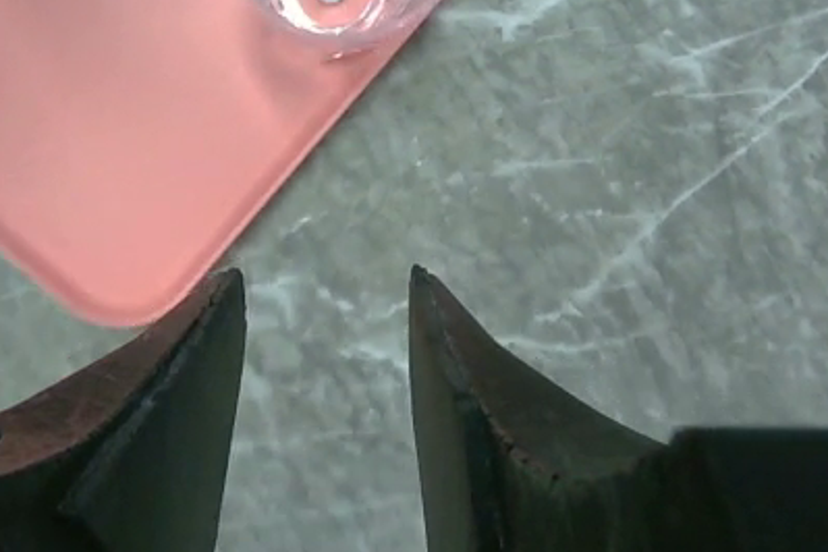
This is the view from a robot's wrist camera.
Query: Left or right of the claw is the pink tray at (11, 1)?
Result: The answer is left.
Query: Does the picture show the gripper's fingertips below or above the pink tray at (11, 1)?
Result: In the picture, the gripper's fingertips are below the pink tray at (11, 1).
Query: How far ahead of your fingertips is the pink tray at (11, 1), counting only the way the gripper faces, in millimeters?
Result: About 204 millimeters, forward only.
